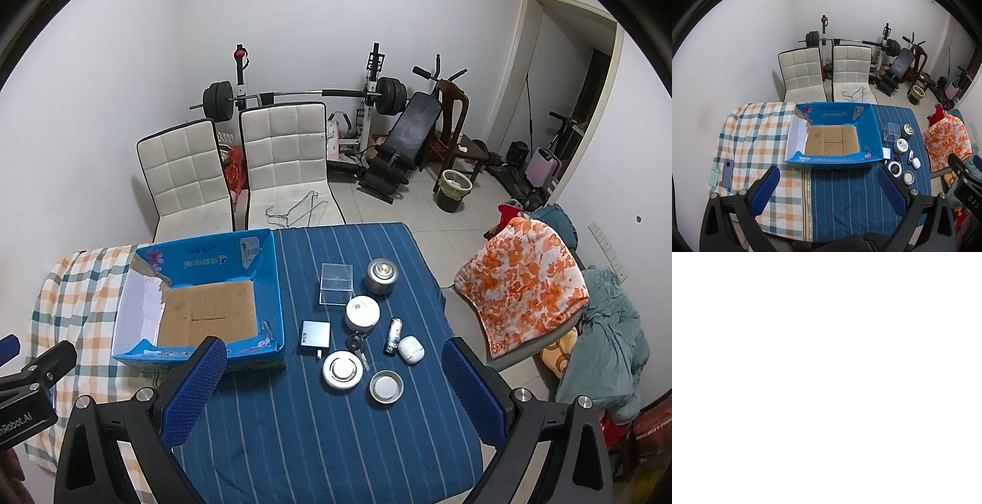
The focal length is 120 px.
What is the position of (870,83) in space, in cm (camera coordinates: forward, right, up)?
(184.7, 73.5, 84.2)

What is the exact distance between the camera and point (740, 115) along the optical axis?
58.8 centimetres

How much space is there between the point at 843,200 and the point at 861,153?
0.665 feet

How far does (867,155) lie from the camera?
17.34 inches

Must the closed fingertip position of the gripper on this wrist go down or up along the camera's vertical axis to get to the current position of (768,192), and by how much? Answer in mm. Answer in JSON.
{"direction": "down", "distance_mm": 19}

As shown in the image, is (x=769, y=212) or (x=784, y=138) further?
(x=784, y=138)

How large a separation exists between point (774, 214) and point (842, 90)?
1.114 m

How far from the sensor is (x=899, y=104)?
1603 millimetres

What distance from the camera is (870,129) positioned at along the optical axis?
0.460 m

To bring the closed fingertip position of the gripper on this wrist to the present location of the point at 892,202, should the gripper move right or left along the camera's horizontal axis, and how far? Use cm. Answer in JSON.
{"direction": "right", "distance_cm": 5.4}

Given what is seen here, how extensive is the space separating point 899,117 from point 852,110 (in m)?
0.314

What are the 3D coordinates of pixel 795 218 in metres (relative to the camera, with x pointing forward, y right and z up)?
(0.364, -0.128, -0.340)

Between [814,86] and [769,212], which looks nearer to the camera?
[769,212]

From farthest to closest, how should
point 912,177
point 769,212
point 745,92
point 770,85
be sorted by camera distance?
point 770,85, point 745,92, point 912,177, point 769,212

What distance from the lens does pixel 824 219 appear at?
36.5cm

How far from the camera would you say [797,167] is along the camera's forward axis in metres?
0.460

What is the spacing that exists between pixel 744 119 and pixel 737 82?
0.300 m

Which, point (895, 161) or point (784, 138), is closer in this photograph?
point (895, 161)

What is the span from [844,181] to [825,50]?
2121 mm

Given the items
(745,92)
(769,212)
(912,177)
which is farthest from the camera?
(745,92)

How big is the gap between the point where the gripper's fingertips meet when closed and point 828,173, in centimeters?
35.3

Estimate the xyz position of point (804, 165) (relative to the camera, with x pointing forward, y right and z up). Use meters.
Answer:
(0.416, -0.085, -0.120)

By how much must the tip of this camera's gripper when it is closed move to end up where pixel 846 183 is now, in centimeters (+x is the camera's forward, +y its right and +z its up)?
(30.4, 7.4, -16.9)

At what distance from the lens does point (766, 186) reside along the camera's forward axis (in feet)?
0.278

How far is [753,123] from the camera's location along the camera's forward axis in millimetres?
571

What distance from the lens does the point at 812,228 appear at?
0.344 metres

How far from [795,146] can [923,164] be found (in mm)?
636
